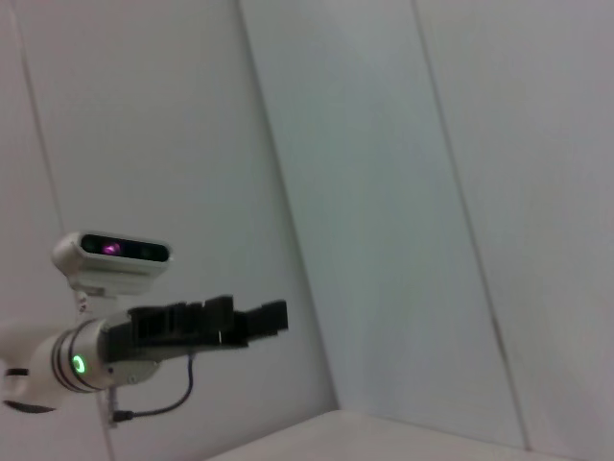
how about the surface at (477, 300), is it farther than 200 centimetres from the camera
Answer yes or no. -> No.
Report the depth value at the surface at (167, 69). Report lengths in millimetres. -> 930 millimetres.
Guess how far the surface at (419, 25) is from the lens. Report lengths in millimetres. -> 702 millimetres.
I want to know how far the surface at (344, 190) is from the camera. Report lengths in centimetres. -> 88.7 centimetres.
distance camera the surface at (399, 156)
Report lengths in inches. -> 30.4 inches.
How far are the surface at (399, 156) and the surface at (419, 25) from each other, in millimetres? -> 163 millimetres.
